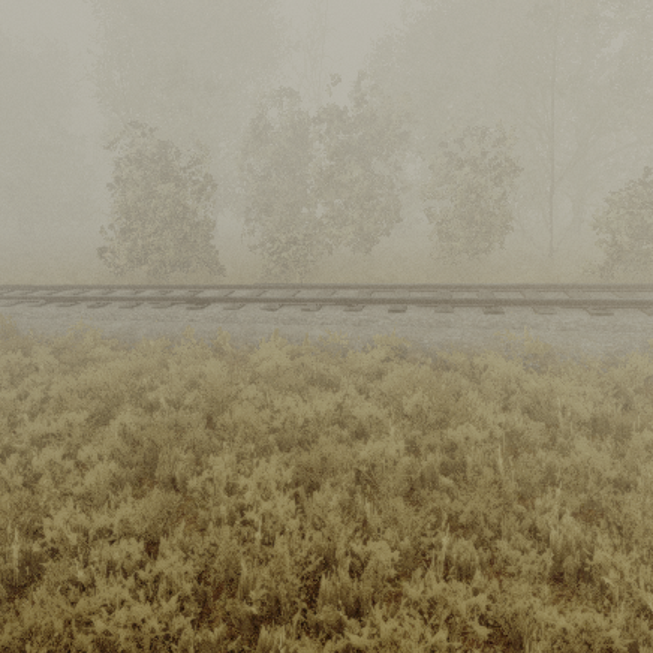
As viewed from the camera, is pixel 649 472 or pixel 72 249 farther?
pixel 72 249

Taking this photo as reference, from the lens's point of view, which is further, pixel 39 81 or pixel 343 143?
pixel 39 81

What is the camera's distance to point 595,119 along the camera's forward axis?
16.2m

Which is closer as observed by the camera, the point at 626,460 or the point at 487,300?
the point at 626,460

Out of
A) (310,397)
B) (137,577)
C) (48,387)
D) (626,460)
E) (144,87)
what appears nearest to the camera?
(137,577)

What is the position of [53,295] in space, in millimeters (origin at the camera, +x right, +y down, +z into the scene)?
(-7758, -911, 13100)

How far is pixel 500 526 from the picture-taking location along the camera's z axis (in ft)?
16.5

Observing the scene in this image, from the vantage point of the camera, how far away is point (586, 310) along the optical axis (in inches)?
398

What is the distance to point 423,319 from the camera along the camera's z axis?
10.2 metres

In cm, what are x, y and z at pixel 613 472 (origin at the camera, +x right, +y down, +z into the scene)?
(297, 149, 535)

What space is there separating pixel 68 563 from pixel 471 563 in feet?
11.6

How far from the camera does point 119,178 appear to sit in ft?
57.2

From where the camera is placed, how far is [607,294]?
11.5m

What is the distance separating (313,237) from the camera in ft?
56.6

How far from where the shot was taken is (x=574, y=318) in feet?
31.9

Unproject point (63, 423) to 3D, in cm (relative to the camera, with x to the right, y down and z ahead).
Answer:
(-365, 131, 657)

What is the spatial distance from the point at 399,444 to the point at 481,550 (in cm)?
143

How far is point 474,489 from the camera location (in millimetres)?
5147

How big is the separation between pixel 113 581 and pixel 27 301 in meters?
11.8

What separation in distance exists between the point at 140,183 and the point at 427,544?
1562cm

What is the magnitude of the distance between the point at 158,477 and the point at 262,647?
2.56 meters

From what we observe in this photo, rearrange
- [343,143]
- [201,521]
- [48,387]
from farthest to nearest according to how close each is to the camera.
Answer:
[343,143] → [48,387] → [201,521]
